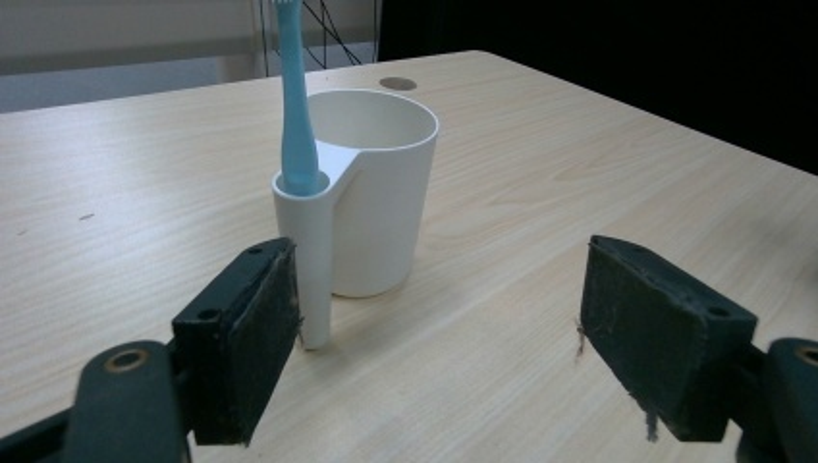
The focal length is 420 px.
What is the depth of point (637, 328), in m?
0.080
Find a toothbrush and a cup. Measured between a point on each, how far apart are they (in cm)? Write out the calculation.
Toothbrush: at (299, 155), depth ≈ 13.7 cm
Cup: at (350, 226), depth ≈ 20.2 cm
Gap in the image plane ≈ 2.4 cm
Depth gap = 20.2 − 13.7 = 6.5 cm
Straight-line distance = √(gap in the image plane² + depth gap²) = √(2.4² + 6.5²) = 6.9 cm
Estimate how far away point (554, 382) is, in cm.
21.5
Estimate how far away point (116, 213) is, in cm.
27.7
